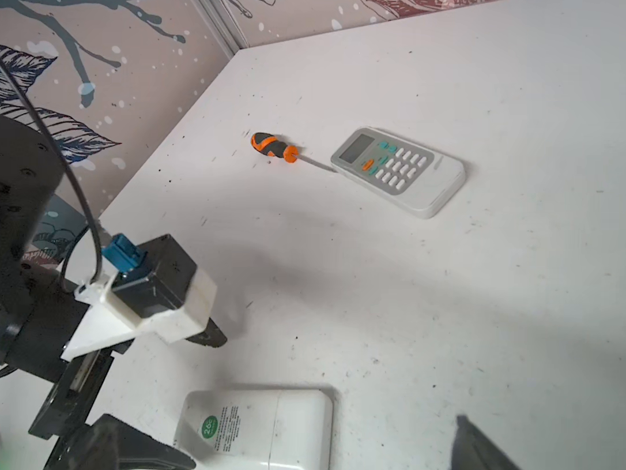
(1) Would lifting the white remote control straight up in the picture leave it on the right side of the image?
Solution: Yes
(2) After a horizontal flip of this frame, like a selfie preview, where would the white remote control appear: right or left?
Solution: Left
